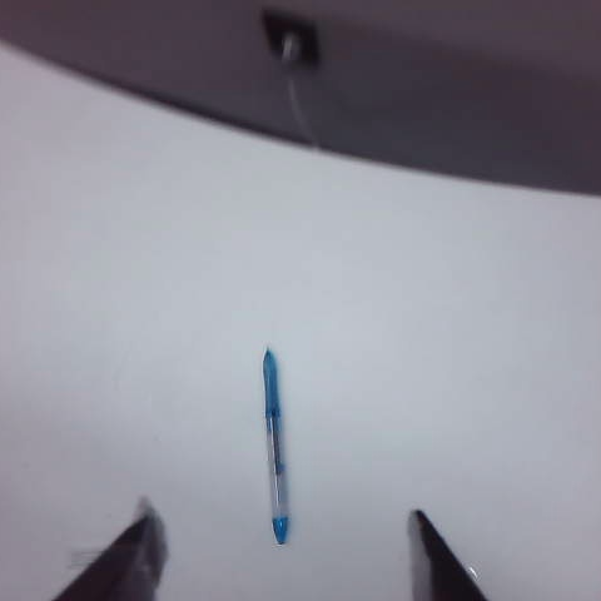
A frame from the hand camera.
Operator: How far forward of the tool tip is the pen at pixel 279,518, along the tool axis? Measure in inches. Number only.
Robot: 7.9
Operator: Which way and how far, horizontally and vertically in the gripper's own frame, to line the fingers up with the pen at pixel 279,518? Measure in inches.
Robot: left by 1.5 / down by 10.3
